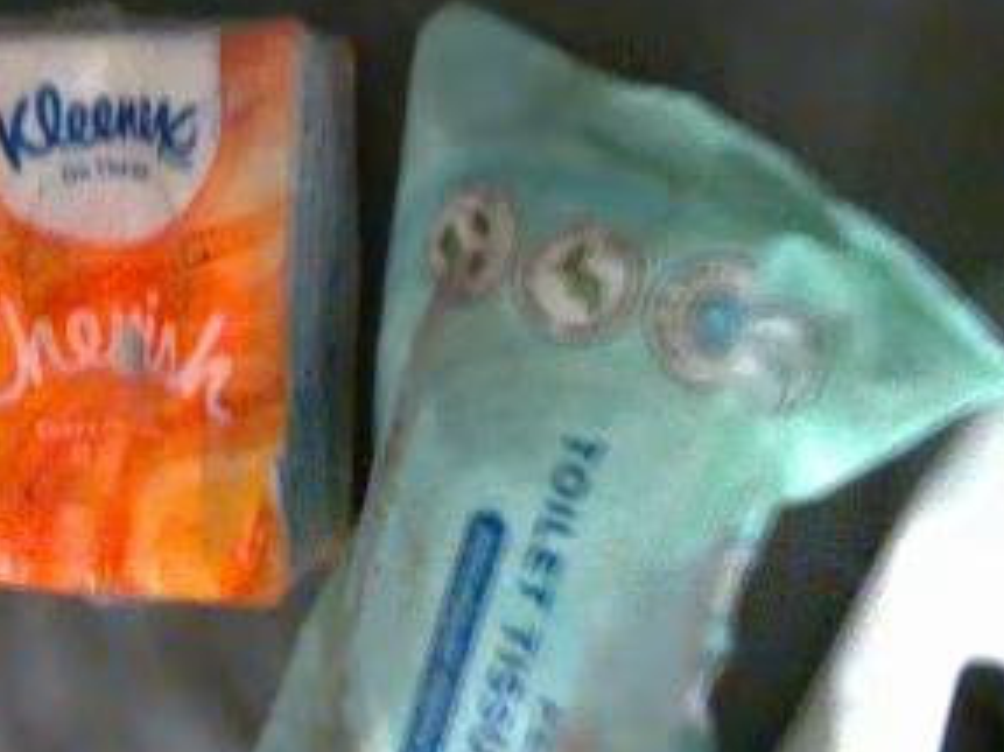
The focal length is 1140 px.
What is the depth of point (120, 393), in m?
0.148
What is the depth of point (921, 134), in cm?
14.9
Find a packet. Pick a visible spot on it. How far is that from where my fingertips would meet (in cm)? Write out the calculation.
Where the fingertips would meet: at (439, 733), depth: about 9.5 cm
Packet: at (138, 148), depth: about 14.3 cm
Ahead = object depth - fingertip depth = 14.3 - 9.5 = 4.8 cm
Right of the fingertips: about -3.8 cm
Down from the fingertips: about -5.7 cm
Straight-line distance = sqrt(ahead^2 + right^2 + down^2) = sqrt(4.8^2 + (-3.8)^2 + (-5.7)^2) = 8.4 cm
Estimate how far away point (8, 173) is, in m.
0.146
